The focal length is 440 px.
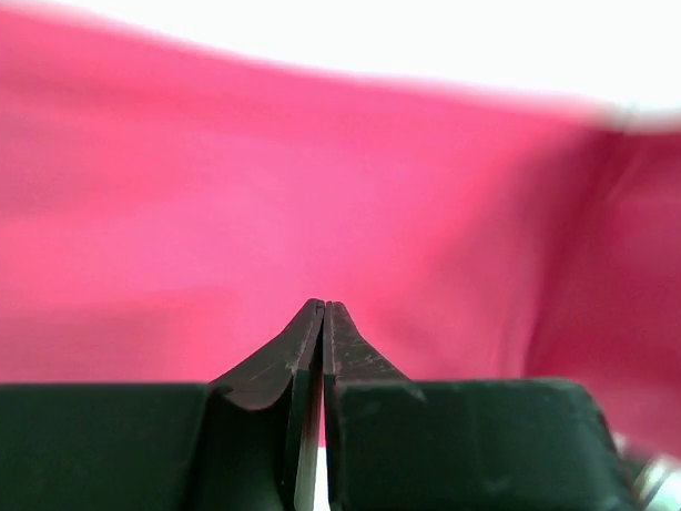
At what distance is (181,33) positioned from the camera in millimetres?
218

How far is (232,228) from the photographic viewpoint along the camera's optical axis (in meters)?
0.25

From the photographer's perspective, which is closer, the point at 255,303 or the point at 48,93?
the point at 48,93

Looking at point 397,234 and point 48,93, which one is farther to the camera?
point 397,234

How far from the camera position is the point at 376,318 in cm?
30.0

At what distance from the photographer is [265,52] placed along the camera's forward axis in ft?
0.78

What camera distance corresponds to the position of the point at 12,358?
0.22 meters

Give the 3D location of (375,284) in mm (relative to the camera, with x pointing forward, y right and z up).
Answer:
(297, 24, -20)

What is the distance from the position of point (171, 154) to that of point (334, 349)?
0.573 feet

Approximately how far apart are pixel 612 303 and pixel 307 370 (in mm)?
311

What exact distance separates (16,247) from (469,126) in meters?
0.28

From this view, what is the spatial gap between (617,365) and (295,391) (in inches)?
13.09

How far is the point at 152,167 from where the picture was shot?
226 millimetres

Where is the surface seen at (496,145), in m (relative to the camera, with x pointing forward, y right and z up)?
(0.322, 0.116, 0.082)

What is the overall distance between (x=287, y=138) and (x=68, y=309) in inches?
5.92

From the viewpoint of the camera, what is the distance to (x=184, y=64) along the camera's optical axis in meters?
0.22

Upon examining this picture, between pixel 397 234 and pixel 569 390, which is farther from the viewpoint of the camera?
pixel 397 234

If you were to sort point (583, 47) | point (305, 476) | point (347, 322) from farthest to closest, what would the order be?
point (583, 47), point (347, 322), point (305, 476)

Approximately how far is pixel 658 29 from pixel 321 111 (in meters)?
0.34

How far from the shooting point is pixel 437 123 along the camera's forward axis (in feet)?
0.98

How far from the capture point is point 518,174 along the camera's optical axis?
1.102 feet

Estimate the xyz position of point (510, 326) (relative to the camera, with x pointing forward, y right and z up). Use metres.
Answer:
(0.342, 0.135, -0.056)

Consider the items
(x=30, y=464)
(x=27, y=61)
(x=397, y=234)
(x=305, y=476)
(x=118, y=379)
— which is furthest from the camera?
(x=397, y=234)
